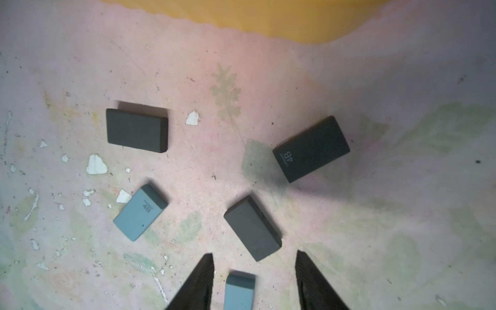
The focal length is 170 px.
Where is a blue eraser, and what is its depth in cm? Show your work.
Location: (239, 291)
Endpoints: (224, 290), (254, 292)
Size in pixels = √((254 − 224)² + (292 − 290)²) = 30 px
Real size ≈ 2.5 cm
Depth = focal length × real size / size in pixels = 170 × 2.5 / 30 = 14.2 cm
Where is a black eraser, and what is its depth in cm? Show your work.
Location: (252, 231)
Endpoints: (235, 203), (272, 253)
Size in pixels = √((272 − 235)² + (253 − 203)²) = 62 px
Real size ≈ 4.6 cm
Depth = focal length × real size / size in pixels = 170 × 4.6 / 62 = 12.6 cm
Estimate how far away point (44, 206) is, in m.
0.17
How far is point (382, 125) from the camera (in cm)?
11.5
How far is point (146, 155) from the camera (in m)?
0.14
